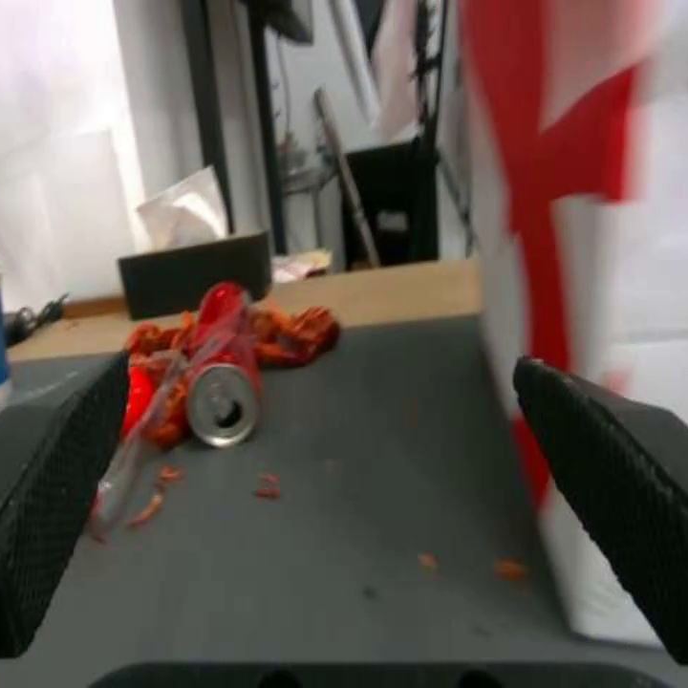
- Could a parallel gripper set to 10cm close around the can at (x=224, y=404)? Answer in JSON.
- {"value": true}
